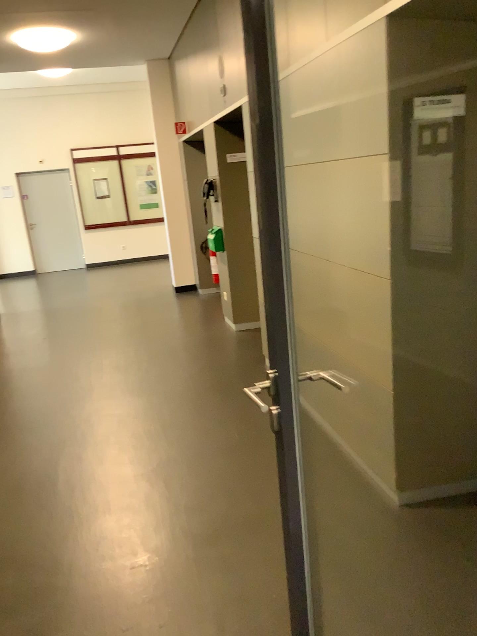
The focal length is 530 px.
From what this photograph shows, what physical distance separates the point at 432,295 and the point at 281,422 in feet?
4.02

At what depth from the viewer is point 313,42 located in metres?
2.49

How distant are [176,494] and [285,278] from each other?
1839 millimetres

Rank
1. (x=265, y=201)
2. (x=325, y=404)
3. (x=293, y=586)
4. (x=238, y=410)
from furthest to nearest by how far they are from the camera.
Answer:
1. (x=238, y=410)
2. (x=325, y=404)
3. (x=293, y=586)
4. (x=265, y=201)

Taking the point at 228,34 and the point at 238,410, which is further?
the point at 228,34

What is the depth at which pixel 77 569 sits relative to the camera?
88.9 inches

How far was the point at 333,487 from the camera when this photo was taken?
268 cm

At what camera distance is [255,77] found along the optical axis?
114cm

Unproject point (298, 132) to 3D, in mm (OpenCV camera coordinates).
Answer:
(328, -968, 2846)

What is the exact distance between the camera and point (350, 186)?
2428 mm

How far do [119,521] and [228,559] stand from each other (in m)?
0.62

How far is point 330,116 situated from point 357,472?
5.87ft

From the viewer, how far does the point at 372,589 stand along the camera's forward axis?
202 cm

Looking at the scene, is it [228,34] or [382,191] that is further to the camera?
[228,34]

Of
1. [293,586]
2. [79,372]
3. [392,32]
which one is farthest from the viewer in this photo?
[79,372]

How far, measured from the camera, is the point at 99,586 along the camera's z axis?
7.05 feet

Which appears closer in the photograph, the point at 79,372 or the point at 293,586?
the point at 293,586

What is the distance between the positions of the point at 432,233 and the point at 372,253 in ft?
1.00

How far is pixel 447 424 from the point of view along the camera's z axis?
7.99 ft

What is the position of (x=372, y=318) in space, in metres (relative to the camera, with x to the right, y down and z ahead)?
(0.65, 0.03, 2.52)

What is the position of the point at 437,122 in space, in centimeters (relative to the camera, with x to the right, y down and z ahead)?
(80, -76, 211)

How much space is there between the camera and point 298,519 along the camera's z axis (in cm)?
144

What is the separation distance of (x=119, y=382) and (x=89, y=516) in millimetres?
1835
